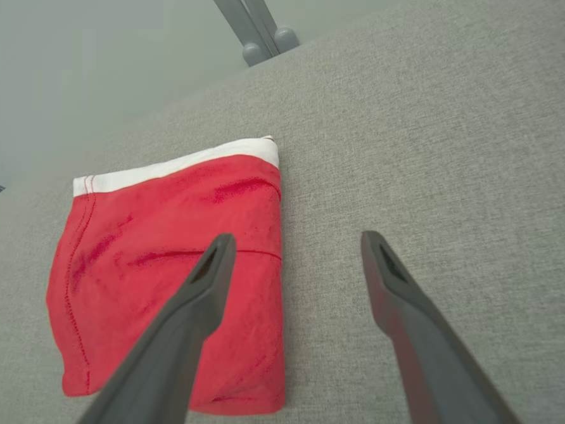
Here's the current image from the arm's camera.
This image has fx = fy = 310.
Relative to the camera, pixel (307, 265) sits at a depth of 187mm.
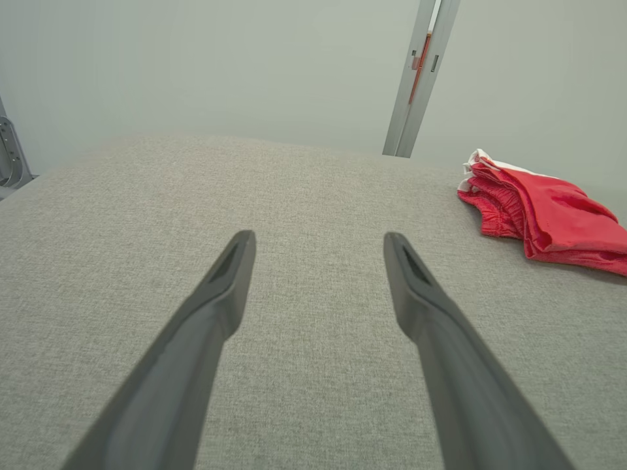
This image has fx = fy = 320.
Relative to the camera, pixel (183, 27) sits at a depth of 659mm.
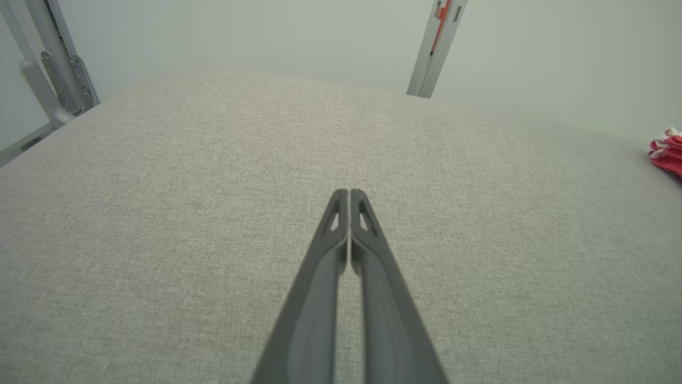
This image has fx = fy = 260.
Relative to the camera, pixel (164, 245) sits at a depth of 174mm.
